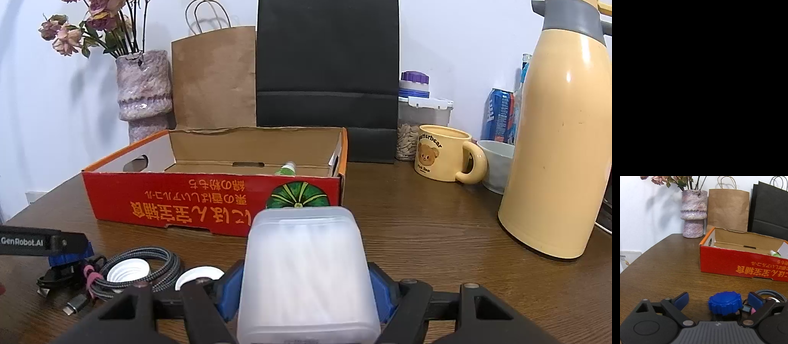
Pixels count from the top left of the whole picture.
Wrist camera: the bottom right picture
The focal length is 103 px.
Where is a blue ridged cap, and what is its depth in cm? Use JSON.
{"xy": [725, 303], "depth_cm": 13.9}
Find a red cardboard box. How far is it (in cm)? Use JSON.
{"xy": [746, 264], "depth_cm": 22.8}
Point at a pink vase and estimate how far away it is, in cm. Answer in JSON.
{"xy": [693, 214], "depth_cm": 40.7}
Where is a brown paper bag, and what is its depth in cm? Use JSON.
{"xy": [727, 210], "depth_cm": 44.4}
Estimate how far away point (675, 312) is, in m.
0.070
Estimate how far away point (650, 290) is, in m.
0.183
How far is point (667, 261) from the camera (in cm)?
28.5
